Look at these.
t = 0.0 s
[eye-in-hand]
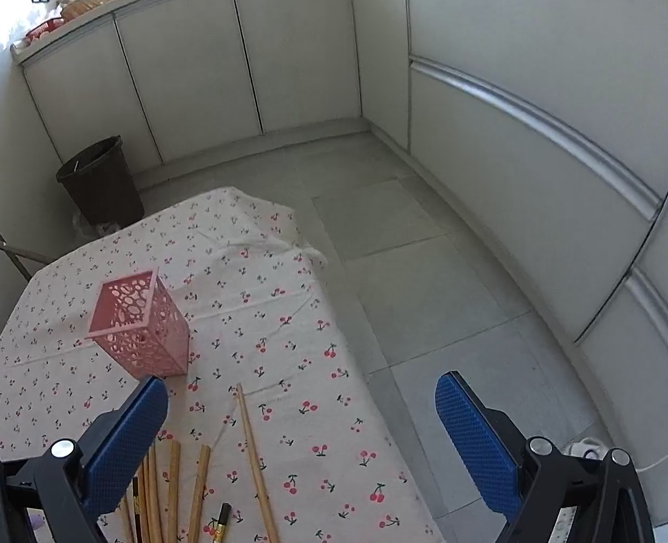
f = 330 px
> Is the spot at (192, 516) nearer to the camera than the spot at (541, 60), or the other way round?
The spot at (192, 516).
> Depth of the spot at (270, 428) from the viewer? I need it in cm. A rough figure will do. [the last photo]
28 cm.
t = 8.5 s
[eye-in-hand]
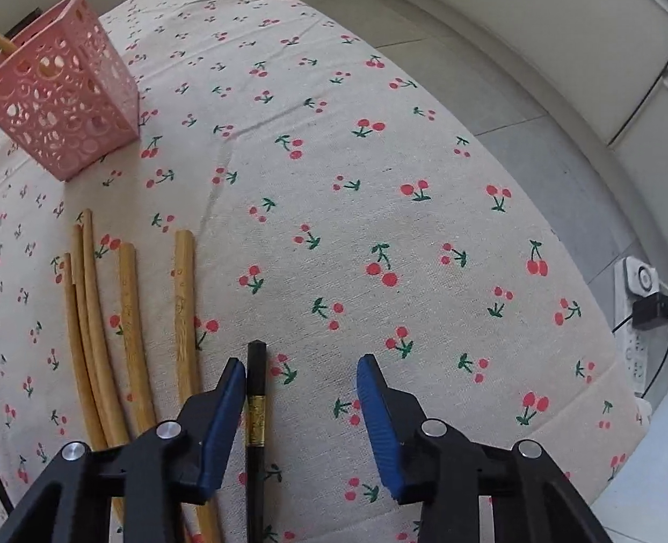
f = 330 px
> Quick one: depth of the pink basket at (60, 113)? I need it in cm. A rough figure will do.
12 cm.
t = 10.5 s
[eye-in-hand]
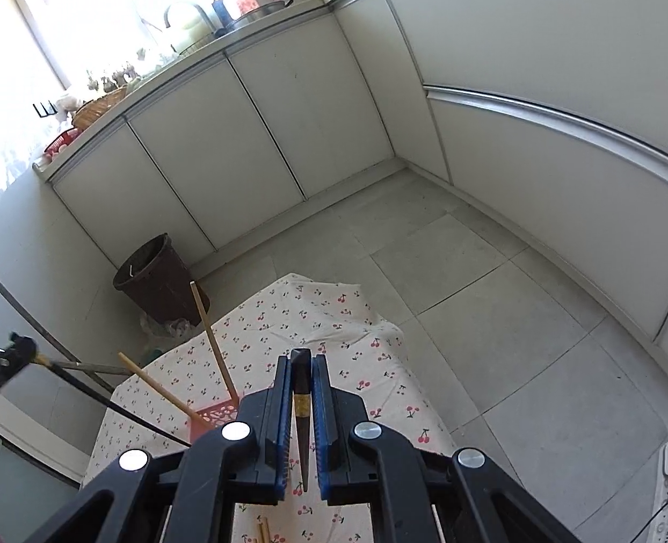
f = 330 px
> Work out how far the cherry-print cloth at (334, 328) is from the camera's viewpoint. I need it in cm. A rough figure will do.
47 cm.
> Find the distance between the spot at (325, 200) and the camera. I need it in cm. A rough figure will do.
129 cm.
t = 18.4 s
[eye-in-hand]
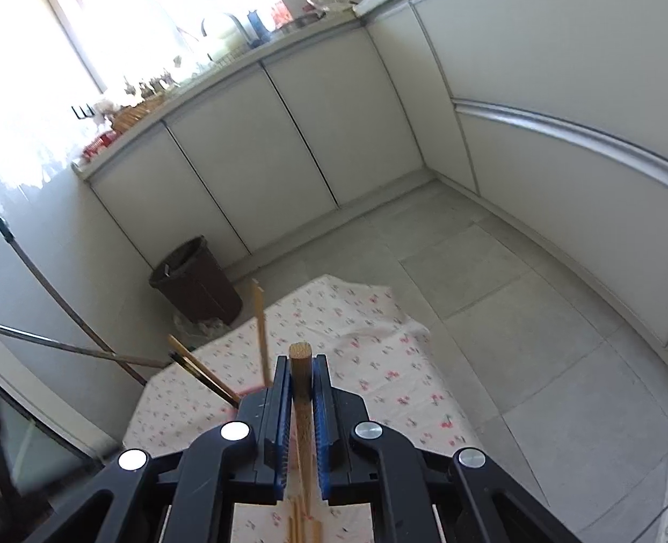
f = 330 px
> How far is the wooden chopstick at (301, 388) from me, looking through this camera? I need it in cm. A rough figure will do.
12 cm.
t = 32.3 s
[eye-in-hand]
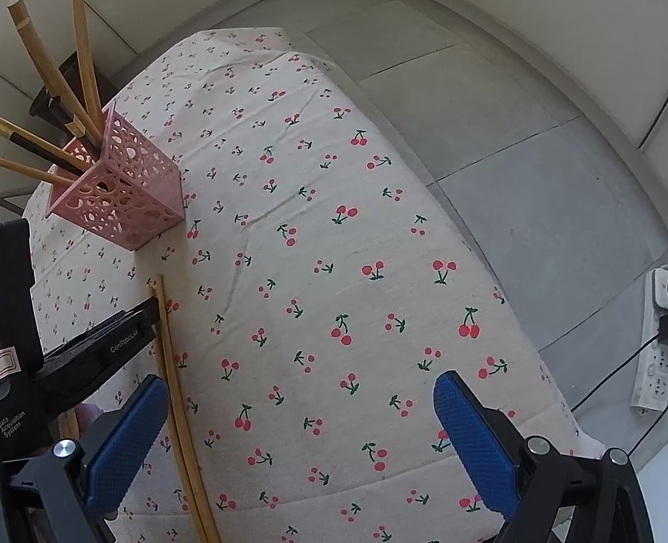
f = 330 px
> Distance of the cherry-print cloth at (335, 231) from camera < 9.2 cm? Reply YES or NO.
NO.
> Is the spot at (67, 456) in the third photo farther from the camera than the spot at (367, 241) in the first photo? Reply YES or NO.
NO.
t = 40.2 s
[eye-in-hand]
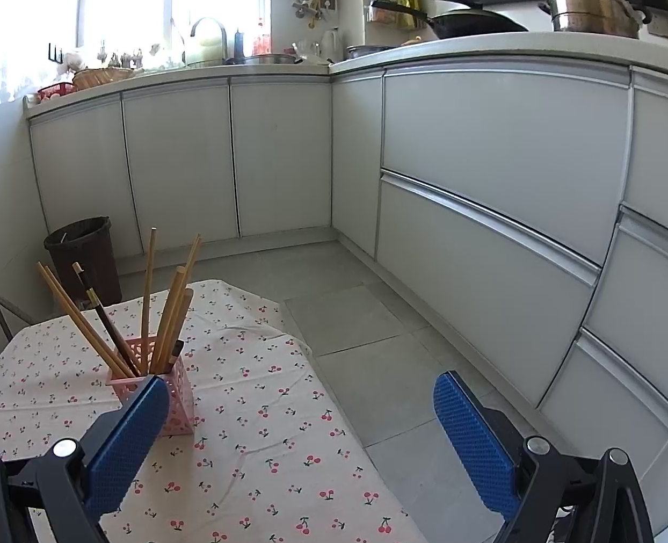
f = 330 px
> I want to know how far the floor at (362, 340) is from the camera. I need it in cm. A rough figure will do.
90 cm.
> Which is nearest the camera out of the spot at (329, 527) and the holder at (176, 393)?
The spot at (329, 527).
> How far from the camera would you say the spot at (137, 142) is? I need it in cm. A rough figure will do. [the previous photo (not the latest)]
22 cm.
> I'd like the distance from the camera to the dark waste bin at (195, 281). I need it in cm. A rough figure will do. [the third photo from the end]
102 cm.
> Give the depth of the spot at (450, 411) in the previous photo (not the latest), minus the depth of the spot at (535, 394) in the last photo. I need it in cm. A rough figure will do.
-47 cm.
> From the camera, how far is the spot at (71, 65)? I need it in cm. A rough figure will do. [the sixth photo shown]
100 cm.
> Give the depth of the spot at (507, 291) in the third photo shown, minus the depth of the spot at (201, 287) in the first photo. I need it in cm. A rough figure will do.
30 cm.
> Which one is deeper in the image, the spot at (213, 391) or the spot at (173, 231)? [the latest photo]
The spot at (173, 231).
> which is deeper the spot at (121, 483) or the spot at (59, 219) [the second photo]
The spot at (59, 219).
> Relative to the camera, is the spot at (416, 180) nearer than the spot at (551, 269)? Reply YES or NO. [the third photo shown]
NO.
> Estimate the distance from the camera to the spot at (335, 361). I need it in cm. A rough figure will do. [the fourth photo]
48 cm.
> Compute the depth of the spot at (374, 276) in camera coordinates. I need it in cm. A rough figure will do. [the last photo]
123 cm.
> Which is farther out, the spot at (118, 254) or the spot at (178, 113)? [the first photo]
The spot at (178, 113).
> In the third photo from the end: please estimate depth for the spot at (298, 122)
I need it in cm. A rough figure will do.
110 cm.
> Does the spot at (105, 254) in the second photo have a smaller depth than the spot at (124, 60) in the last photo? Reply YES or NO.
YES.
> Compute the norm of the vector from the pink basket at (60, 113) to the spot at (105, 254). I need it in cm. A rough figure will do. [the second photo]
9 cm.
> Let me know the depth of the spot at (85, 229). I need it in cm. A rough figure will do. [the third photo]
101 cm.
